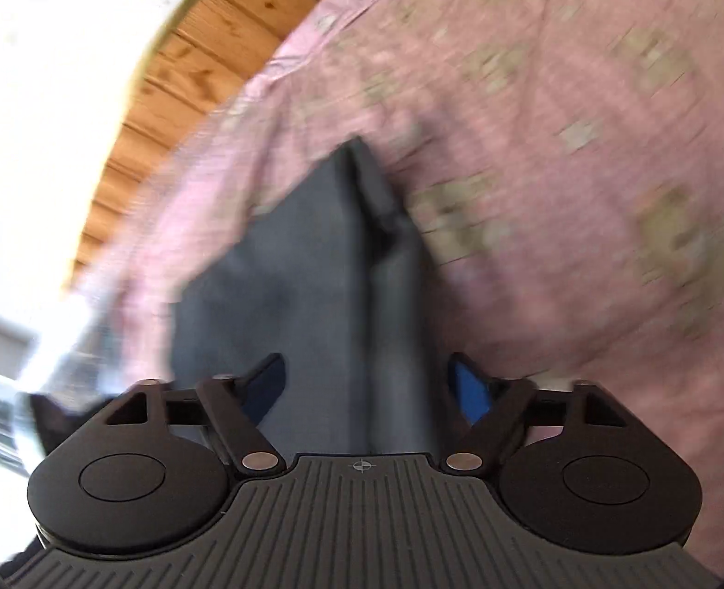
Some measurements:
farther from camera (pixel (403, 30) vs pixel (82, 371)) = Pixel (82, 371).
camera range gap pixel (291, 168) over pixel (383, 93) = 0.066 metres.
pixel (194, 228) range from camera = 0.529 metres.
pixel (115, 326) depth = 0.680 metres.
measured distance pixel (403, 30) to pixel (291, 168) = 0.199 metres.
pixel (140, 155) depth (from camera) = 0.490 metres.
